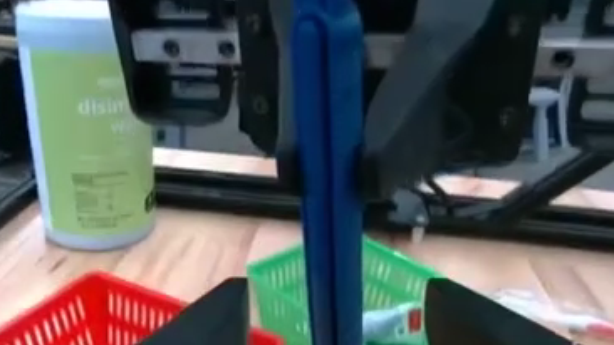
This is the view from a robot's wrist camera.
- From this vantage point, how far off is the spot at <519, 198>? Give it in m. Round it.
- 0.58 metres
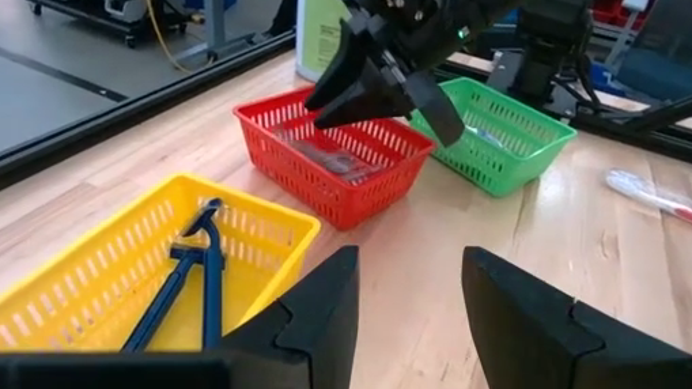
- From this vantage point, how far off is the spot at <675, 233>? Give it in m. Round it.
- 0.41 metres
